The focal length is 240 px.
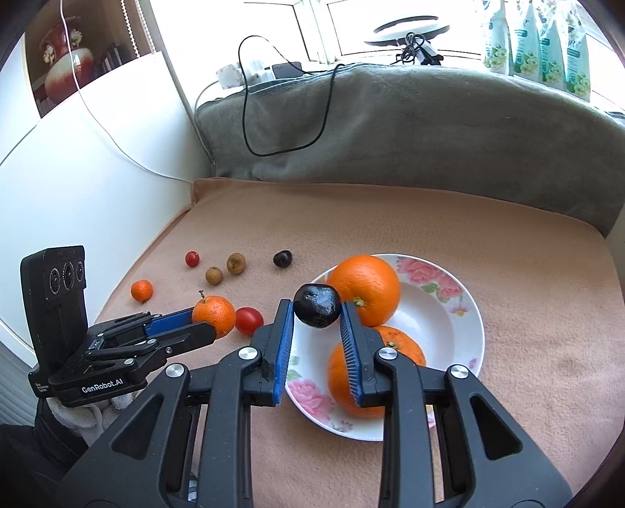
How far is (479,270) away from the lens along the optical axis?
0.225 metres

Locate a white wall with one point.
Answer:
(98, 176)

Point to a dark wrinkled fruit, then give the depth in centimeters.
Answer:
(316,305), 11.5 centimeters

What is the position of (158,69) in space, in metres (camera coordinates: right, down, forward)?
(-0.337, -0.386, 0.329)

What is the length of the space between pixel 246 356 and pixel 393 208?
30.1cm

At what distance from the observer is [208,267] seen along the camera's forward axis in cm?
34.9

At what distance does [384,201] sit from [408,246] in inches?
3.66

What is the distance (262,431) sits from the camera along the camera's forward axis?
0.553 feet

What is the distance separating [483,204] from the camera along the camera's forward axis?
0.277 metres

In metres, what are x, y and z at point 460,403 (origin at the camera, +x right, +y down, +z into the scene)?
(0.043, 0.046, 0.050)

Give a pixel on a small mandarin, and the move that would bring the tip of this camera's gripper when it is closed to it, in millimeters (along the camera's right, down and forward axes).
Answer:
(141, 290), offset (-285, 34, 192)

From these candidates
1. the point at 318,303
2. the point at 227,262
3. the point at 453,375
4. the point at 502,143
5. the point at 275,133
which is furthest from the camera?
the point at 275,133

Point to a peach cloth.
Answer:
(527,274)

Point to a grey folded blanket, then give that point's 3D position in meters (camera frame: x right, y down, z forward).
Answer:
[391,129], at (0.099, -0.151, 0.271)

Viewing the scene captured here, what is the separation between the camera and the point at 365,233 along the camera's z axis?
31.4 cm

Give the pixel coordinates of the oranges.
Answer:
[365, 289]

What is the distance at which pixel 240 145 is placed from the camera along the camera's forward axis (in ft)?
1.453

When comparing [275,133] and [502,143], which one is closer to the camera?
[502,143]

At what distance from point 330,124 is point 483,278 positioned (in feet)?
0.926

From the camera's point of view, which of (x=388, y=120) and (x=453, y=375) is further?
(x=388, y=120)

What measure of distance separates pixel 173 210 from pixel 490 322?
0.599m

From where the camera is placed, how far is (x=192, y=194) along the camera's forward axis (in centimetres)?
51.1

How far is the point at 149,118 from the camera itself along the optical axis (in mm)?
363
